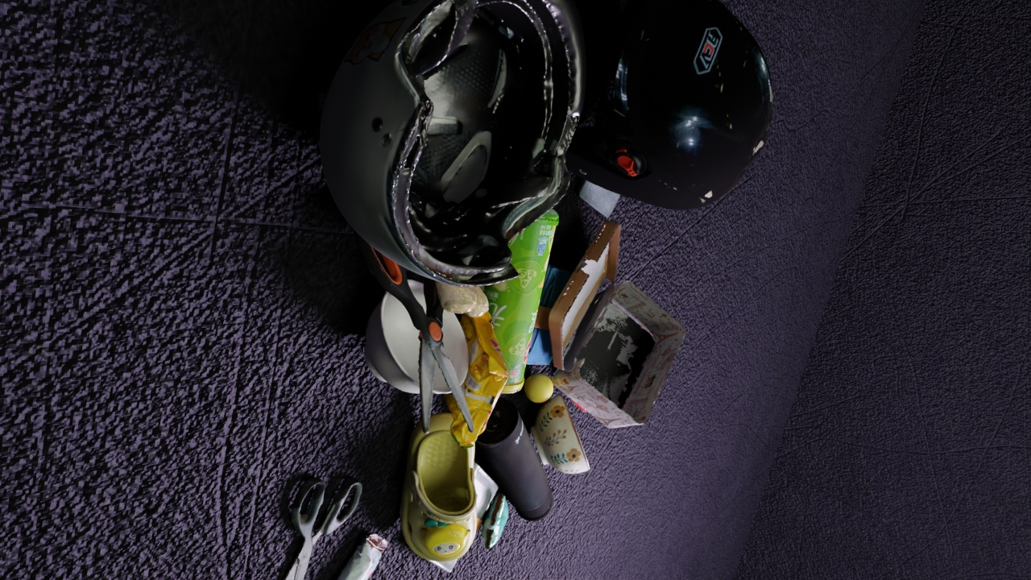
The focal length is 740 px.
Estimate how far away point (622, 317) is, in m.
0.956
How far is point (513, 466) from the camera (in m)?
0.975
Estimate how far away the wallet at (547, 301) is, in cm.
97.5
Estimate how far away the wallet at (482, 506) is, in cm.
95.6
